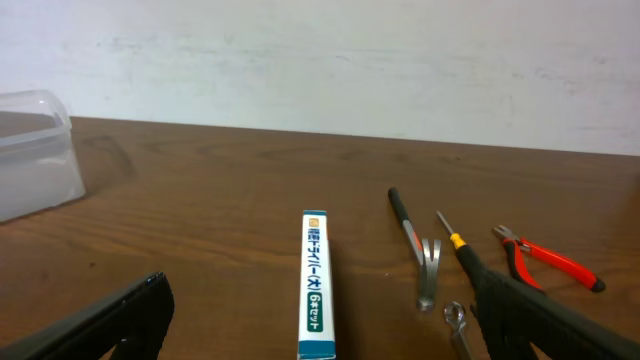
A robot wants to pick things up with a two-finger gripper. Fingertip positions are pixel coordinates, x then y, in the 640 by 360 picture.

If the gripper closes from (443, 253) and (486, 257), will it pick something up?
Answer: Yes

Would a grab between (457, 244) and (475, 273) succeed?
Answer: No

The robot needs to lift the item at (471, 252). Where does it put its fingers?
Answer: [[446, 258], [485, 257]]

